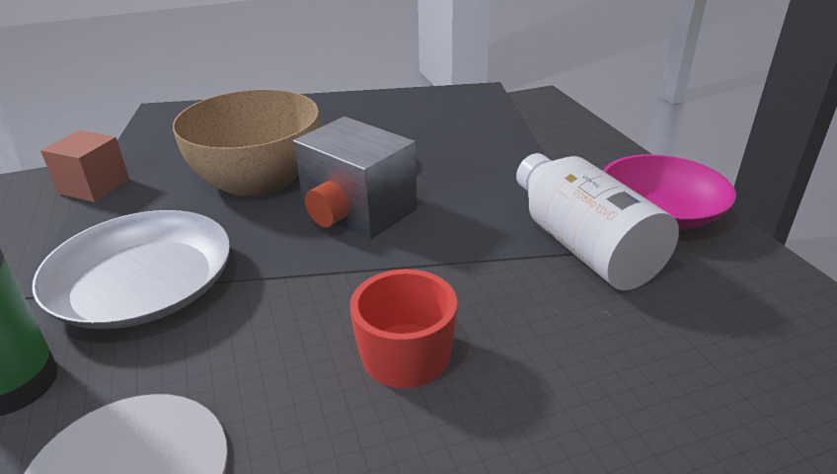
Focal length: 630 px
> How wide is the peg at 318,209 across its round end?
~3.1 cm
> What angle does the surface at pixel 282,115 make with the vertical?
~15°
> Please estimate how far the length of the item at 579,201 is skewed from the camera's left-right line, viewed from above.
~64°
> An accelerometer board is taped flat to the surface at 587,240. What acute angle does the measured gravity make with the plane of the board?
~11°
